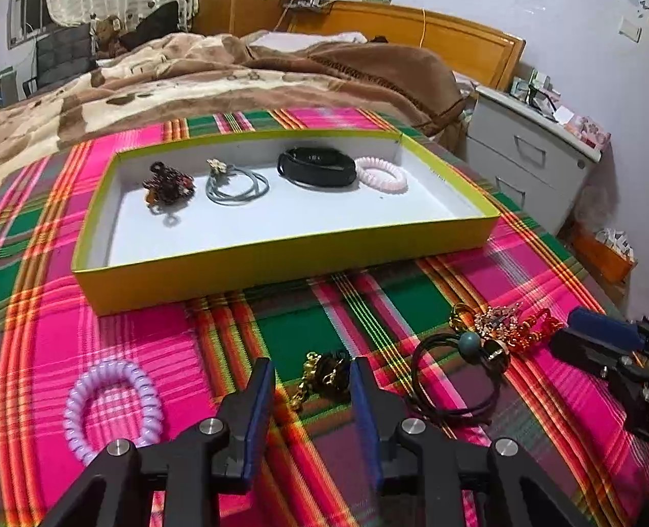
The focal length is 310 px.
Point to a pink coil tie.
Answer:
(380, 175)

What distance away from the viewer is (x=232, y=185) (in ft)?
0.78

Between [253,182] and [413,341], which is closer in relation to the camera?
[413,341]

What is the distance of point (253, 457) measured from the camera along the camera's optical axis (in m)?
0.07

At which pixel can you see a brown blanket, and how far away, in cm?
(216, 77), 80.3 cm

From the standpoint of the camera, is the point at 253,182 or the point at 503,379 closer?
the point at 503,379

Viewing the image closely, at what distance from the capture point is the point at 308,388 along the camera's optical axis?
0.433ft

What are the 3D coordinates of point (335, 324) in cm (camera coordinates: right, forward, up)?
(0.6, 16.0, -3.2)

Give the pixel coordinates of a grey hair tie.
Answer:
(237, 184)

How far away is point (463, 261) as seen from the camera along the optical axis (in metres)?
0.22

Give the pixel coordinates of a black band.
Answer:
(315, 166)

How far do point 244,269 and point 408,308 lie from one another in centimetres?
9.5

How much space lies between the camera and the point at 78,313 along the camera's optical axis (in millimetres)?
135

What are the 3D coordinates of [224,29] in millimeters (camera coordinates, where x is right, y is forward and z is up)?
(-616, 1517, 1511)

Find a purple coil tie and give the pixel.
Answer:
(112, 405)

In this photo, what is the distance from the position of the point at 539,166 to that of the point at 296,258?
0.86 metres

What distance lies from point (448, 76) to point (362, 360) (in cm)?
94.8

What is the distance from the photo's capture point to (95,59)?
1388mm

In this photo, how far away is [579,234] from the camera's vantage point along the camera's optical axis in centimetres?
81.0

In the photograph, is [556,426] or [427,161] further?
[427,161]

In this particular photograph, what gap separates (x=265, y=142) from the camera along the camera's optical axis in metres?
0.26

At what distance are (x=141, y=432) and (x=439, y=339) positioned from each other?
15.3 cm

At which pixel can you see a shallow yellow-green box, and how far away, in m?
(267,263), 0.158 m
